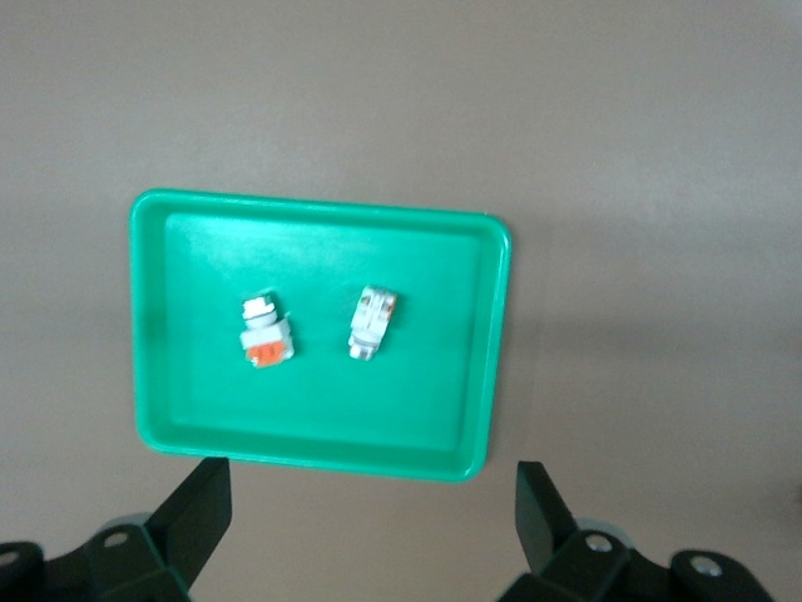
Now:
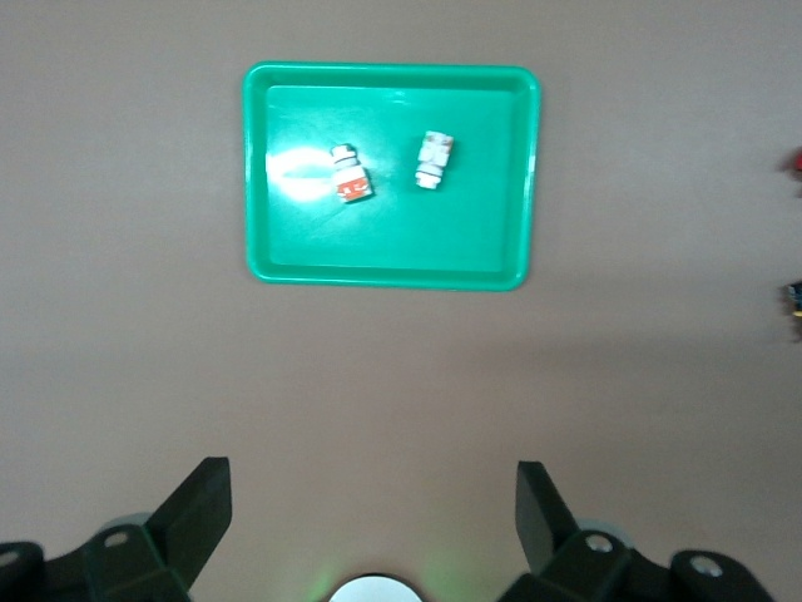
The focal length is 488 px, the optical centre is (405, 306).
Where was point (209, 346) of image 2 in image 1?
[91, 521]
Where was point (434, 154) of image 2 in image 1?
[370, 321]
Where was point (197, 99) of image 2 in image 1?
[73, 227]
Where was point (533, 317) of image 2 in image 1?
[493, 506]
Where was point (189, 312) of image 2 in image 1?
[66, 481]
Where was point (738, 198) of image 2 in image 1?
[754, 379]
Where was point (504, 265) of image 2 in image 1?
[459, 446]
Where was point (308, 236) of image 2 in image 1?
[215, 398]
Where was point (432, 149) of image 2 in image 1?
[369, 314]
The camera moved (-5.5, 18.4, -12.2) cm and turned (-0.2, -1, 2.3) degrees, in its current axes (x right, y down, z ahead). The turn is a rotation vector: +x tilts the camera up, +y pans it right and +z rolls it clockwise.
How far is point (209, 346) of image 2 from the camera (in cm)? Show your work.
In image 1: (91, 521)
Lens distortion: small
With the camera's turn undone = (91, 521) rotated by (0.2, 1, -2.3) degrees = (112, 529)
Disparity in y = 529 - 346 = 183 px
Pixels from centre = 529 - 306 = 223 px
Depth = (focal length * move down - pixels from centre * move ahead) / disparity = (488 * 18.4 - 223 * (-12.2)) / 183 = (8979.2 - (-2720.6)) / 183 = 11699.8 / 183 = 63.9 cm
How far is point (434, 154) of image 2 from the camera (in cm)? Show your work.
In image 1: (370, 321)
Lens distortion: small
With the camera's turn undone = (370, 321) rotated by (0.2, 1, -2.3) degrees = (379, 321)
Disparity in y = 321 - 154 = 167 px
Pixels from centre = 321 - 306 = 15 px
Depth = (focal length * move down - pixels from centre * move ahead) / disparity = (488 * 18.4 - 15 * (-12.2)) / 167 = (8979.2 - (-183)) / 167 = 9162.2 / 167 = 54.9 cm
